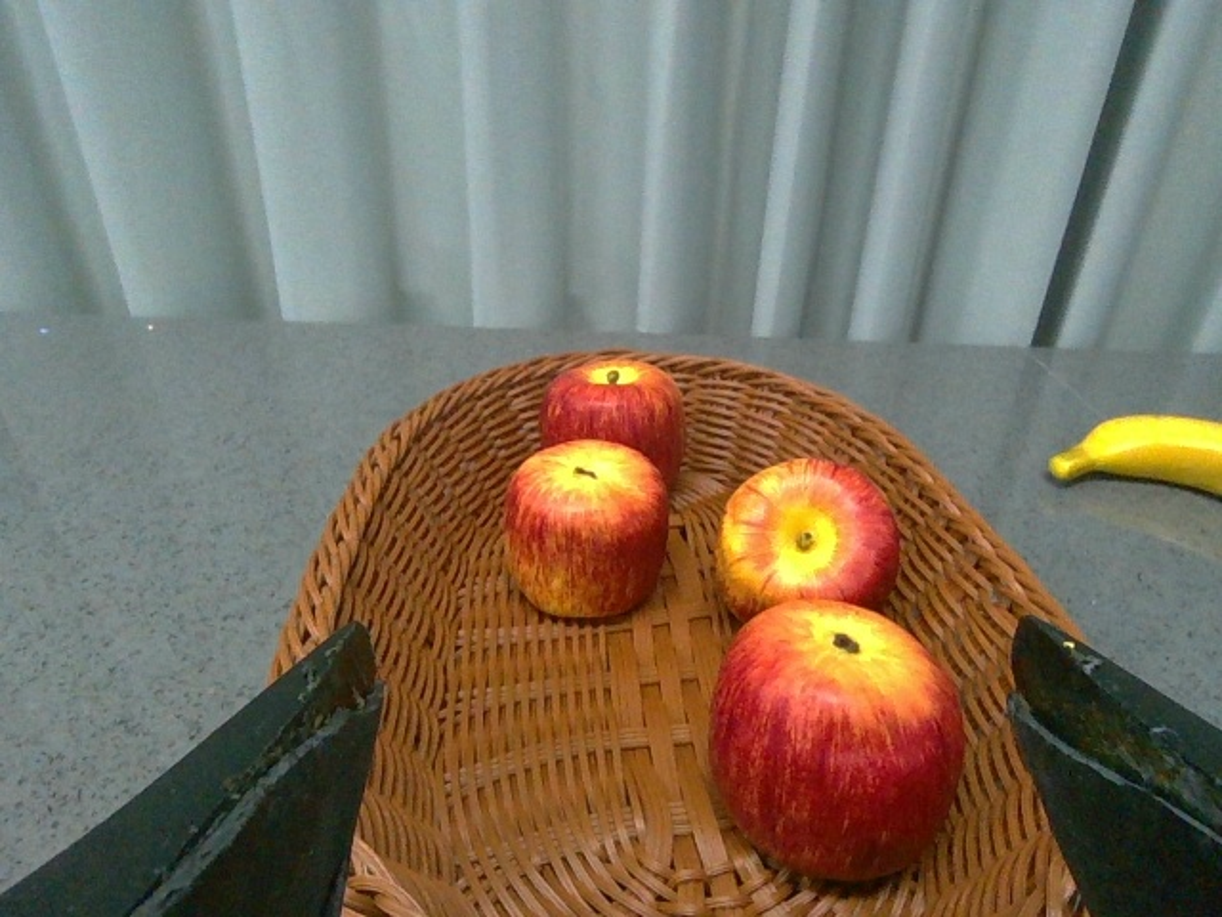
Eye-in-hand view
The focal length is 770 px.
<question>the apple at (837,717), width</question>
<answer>6.6 centimeters</answer>
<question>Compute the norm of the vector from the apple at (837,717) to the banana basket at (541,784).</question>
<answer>10.2 centimeters</answer>
